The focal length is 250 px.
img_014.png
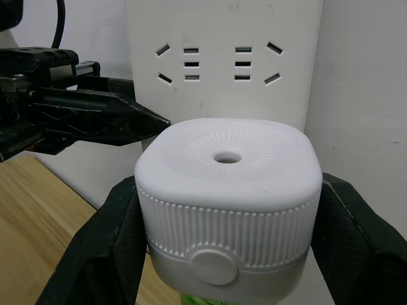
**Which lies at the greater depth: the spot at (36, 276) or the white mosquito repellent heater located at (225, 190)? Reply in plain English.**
Of the two, the spot at (36, 276) and the white mosquito repellent heater located at (225, 190), the farther is the spot at (36, 276).

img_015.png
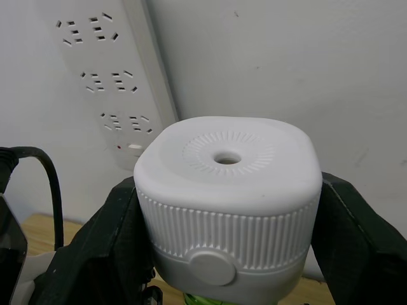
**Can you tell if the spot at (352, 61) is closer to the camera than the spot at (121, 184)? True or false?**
false

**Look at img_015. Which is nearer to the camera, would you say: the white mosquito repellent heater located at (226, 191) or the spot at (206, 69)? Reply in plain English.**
Comparing how far the white mosquito repellent heater located at (226, 191) and the spot at (206, 69) are from the camera, the nearer is the white mosquito repellent heater located at (226, 191).

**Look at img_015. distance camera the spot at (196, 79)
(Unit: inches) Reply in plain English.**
Relative to the camera, the spot at (196, 79) sits at a depth of 8 inches.

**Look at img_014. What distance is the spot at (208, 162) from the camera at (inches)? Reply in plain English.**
The distance between the lens and the spot at (208, 162) is 3 inches.

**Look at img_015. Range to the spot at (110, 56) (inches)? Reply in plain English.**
From where the picture was taken, the spot at (110, 56) is about 7 inches away.

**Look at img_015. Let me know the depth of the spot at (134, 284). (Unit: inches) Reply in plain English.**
In camera coordinates, the spot at (134, 284) has a depth of 3 inches.

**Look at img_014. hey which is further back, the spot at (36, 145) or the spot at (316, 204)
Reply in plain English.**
Between the spot at (36, 145) and the spot at (316, 204), the greater distance from the camera belongs to the spot at (36, 145).

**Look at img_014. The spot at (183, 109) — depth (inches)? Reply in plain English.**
The camera sees the spot at (183, 109) at a depth of 5 inches.

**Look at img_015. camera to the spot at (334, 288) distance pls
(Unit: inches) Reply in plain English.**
The spot at (334, 288) lies at roughly 3 inches from the camera.

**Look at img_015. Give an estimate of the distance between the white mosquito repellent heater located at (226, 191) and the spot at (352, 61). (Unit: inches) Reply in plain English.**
The actual distance between the white mosquito repellent heater located at (226, 191) and the spot at (352, 61) is close to 6 inches.

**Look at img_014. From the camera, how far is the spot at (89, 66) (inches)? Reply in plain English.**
Along the camera's viewing axis, the spot at (89, 66) is 7 inches out.

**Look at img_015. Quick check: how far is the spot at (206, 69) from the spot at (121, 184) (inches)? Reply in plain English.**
Straight-line distance, the spot at (206, 69) to the spot at (121, 184): 6 inches.

